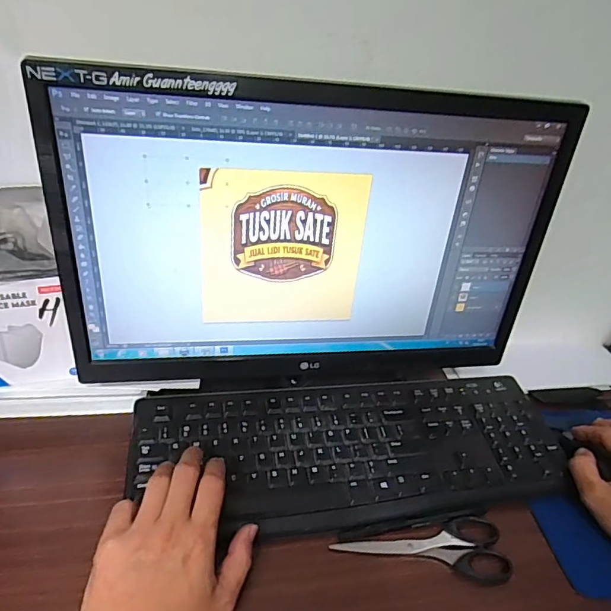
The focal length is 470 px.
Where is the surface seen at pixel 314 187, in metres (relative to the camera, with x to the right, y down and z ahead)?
(0.007, -0.098, 0.393)

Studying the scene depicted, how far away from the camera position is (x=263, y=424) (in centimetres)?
48.2

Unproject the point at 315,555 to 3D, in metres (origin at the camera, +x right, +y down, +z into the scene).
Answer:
(0.009, 0.212, 0.402)

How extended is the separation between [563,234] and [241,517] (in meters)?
0.643

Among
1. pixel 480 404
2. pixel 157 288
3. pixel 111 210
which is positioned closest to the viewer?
pixel 111 210

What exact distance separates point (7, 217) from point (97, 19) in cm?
20.5

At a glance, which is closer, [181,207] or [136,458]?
[181,207]

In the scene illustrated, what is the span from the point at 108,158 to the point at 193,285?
12.3cm

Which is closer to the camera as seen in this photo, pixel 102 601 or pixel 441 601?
pixel 102 601

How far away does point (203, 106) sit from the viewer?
0.347m

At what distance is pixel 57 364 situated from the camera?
0.466 m

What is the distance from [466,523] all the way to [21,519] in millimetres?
399

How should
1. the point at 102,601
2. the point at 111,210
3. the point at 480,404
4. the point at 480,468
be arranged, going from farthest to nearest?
the point at 480,404, the point at 480,468, the point at 111,210, the point at 102,601

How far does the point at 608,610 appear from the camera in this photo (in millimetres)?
389

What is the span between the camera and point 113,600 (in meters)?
0.307

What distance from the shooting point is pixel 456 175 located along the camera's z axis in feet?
1.368

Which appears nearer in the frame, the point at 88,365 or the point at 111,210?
the point at 111,210

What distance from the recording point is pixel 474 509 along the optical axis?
44.3 centimetres

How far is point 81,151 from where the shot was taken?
34.7 centimetres

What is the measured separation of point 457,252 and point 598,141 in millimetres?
412

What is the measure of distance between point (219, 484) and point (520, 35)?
2.666 feet

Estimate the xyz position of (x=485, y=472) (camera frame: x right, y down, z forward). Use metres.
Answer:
(0.179, 0.166, 0.472)

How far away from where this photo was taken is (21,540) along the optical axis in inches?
15.86
